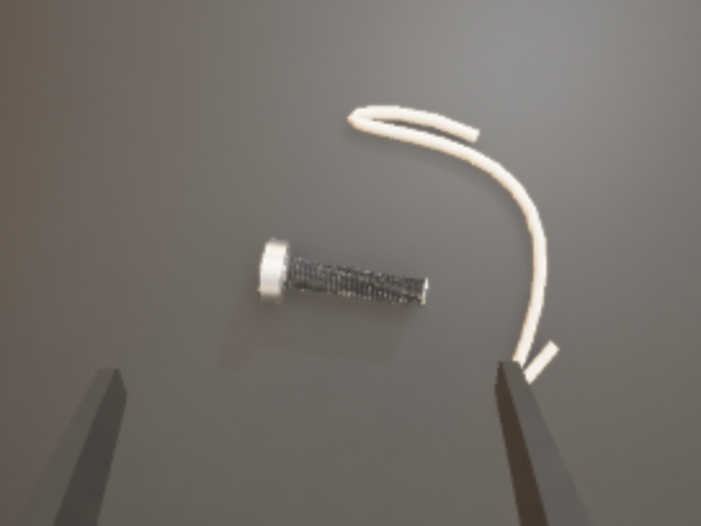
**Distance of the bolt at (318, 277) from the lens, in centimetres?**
31.7 centimeters

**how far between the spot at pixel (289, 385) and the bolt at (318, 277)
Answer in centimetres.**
6.3 centimeters

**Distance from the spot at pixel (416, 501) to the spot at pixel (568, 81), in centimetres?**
23.6 centimeters

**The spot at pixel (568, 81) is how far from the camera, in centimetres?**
33.2 centimeters

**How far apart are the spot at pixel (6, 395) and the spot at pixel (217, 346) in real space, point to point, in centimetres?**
13.5 centimeters

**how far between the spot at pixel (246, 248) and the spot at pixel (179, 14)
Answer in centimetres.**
13.5 centimeters

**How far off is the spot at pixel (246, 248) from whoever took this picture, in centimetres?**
34.1 centimeters

